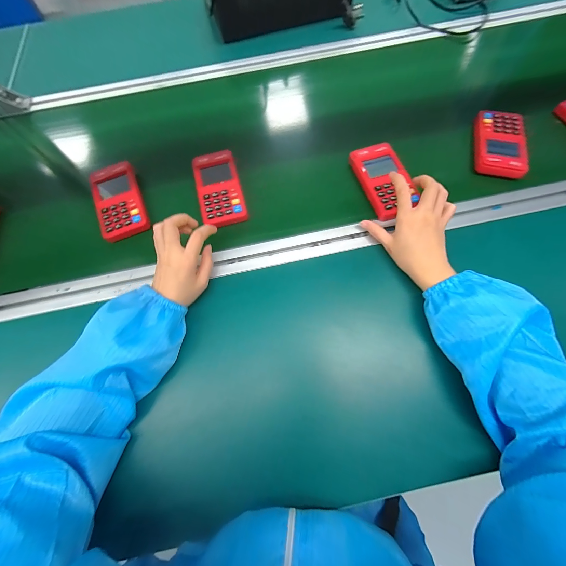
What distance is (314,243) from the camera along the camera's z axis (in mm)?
400

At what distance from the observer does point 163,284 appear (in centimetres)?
32.4

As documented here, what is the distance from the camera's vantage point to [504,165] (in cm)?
40.1

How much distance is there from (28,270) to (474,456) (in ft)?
2.337

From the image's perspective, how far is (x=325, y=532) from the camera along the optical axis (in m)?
0.237

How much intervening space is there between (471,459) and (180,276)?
0.413 m

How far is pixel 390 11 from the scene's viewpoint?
58.0cm

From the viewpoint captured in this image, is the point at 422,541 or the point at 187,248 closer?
the point at 187,248

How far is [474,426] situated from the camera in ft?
0.997

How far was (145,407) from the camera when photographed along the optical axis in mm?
321

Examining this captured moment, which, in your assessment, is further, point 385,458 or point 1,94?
point 1,94

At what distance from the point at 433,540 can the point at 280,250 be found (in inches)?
20.30

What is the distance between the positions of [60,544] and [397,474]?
1.226 feet

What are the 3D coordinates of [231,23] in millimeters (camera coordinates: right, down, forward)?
(-107, -541, 531)

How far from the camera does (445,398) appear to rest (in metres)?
0.333

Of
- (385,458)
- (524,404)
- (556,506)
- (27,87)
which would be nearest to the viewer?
(556,506)

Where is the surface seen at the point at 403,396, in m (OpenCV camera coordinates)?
(0.176, 0.166, 0.373)

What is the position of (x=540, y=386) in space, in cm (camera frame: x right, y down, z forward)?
(26.0, 10.4, 25.8)

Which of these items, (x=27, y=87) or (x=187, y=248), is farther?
(x=27, y=87)

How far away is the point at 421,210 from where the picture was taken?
1.104 ft

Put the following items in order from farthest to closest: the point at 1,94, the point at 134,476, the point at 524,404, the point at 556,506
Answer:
1. the point at 1,94
2. the point at 134,476
3. the point at 524,404
4. the point at 556,506

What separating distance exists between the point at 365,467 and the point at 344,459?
31 millimetres

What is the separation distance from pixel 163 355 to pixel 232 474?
0.200 metres
